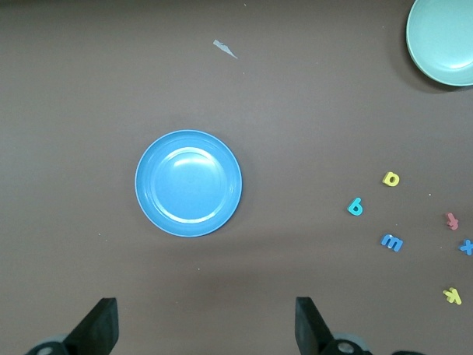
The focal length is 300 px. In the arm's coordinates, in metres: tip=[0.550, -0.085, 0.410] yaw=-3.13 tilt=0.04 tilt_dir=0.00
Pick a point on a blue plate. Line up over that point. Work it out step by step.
Blue plate: at (188, 174)
Where the gripper would land: (229, 204)
Gap right in the picture ≈ -0.076 m
Gap up in the picture ≈ 0.057 m
Picture right, in the arm's axes = (cos(yaw), sin(yaw)) = (cos(-3.13), sin(-3.13)) = (-1.000, -0.012)
Picture up, in the arm's axes = (-sin(yaw), cos(yaw)) = (0.012, -1.000)
Move = gap right · picture right + gap up · picture up = -0.076 · (-1.000, -0.012) + 0.057 · (0.012, -1.000) = (0.077, -0.056) m
New position = tip + move = (0.550, -0.085) + (0.077, -0.056) = (0.627, -0.141) m
Distance to move = √(0.077² + (-0.056)²) = 0.095 m
Lined up before the move (within 0.02 m)? 0.095 ≥ 0.02, so no
